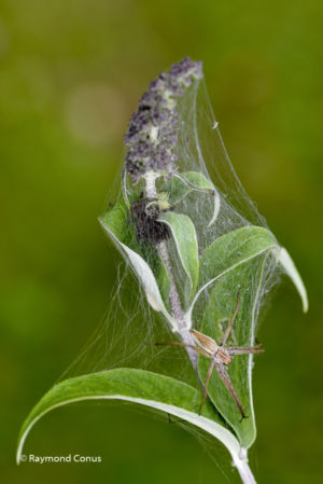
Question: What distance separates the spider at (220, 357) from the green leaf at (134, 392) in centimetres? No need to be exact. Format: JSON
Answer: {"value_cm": 3}

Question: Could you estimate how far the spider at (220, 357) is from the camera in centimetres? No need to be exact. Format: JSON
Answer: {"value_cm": 23}

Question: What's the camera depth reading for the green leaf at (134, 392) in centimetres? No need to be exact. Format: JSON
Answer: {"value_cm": 21}

